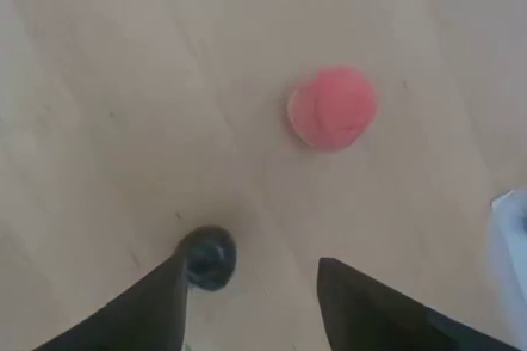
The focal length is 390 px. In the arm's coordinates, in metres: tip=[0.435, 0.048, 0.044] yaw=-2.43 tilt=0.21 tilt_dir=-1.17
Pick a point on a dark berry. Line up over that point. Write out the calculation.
Dark berry: at (208, 258)
Spot straight below the gripper: (239, 238)
Gap right in the image ≈ -0.013 m
Gap up in the image ≈ -0.005 m
Image right, in the arm's axes = (cos(yaw), sin(yaw)) = (cos(-2.43), sin(-2.43)) = (-0.757, -0.653)
Image up, in the arm's axes = (-sin(yaw), cos(yaw)) = (0.653, -0.757)
Move = gap right × image right + gap up × image up = -0.013 × (-0.757, -0.653) + (-0.005) × (0.653, -0.757) = (0.007, 0.012) m
Goal = tip + move = (0.435, 0.048) + (0.007, 0.012) = (0.442, 0.060) m
Distance to move = √(0.007² + 0.012²) = 0.014 m
Lined up before the move (within 0.02 m)? 0.014 < 0.02, so yes
